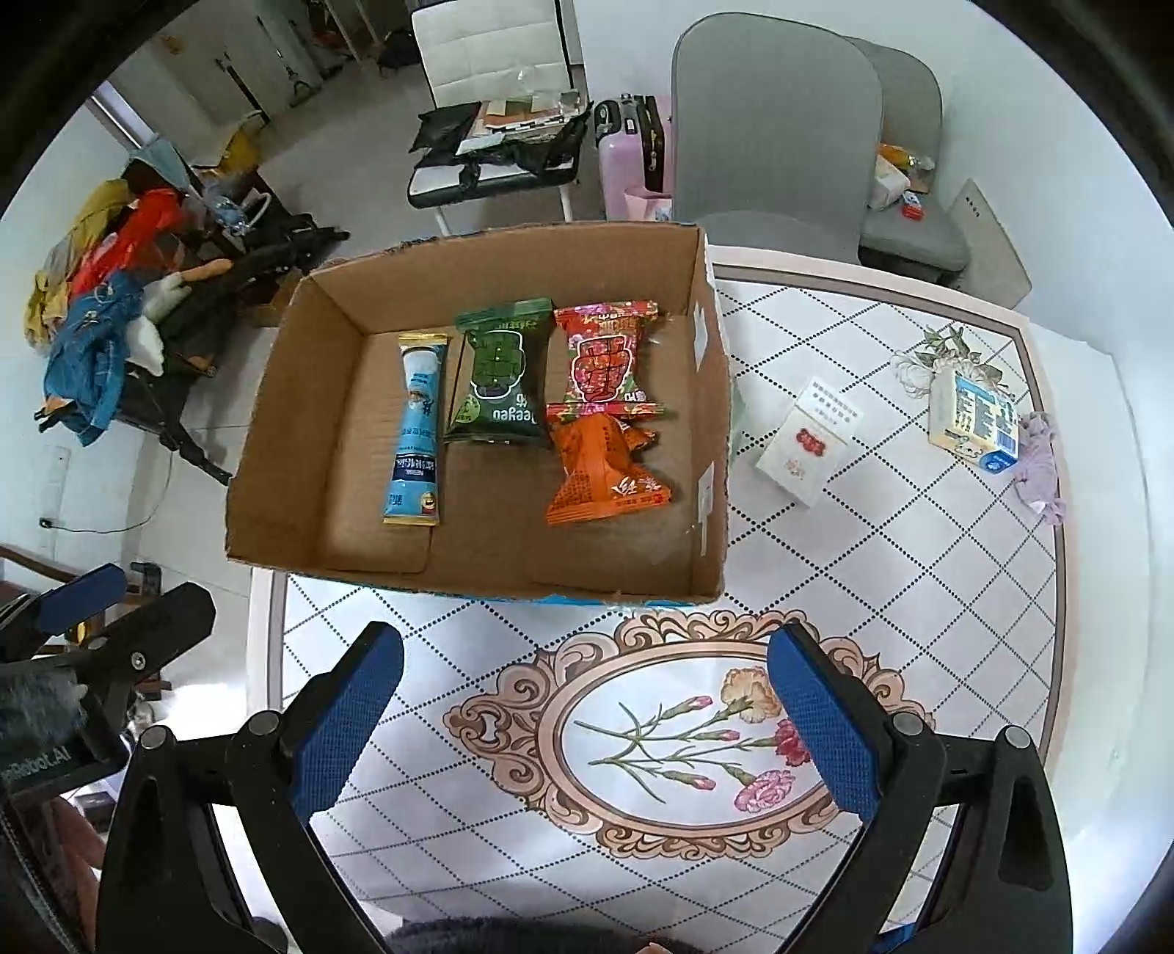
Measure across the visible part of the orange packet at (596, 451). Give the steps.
Actual size ≈ 7.1 cm
Opposite edges: (588, 414), (611, 517)
Size in pixels = sqrt((611 - 588)^2 + (517 - 414)^2) = 106 px
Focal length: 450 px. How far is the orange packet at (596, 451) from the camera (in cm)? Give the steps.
Distance from the camera = focal length * actual size / size in pixels = 450 * 7.1 / 106 = 30.1 cm
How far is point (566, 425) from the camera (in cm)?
33.0
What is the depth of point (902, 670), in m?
0.28
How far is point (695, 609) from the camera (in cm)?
32.0
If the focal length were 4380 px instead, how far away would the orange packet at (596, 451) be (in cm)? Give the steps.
Distance from the camera = focal length * actual size / size in pixels = 4380 * 7.1 / 106 = 293.4 cm
